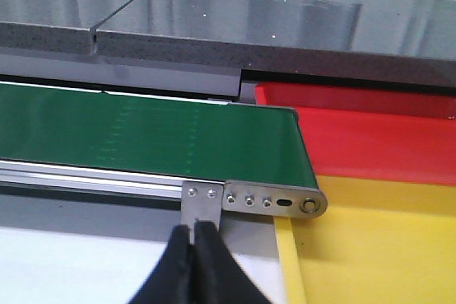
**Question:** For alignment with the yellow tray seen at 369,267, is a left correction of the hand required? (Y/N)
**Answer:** N.

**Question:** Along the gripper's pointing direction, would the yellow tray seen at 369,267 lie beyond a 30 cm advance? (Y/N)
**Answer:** N.

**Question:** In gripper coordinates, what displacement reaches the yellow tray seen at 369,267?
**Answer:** Right by 14.4 cm, down by 14.3 cm, forward by 18.4 cm.

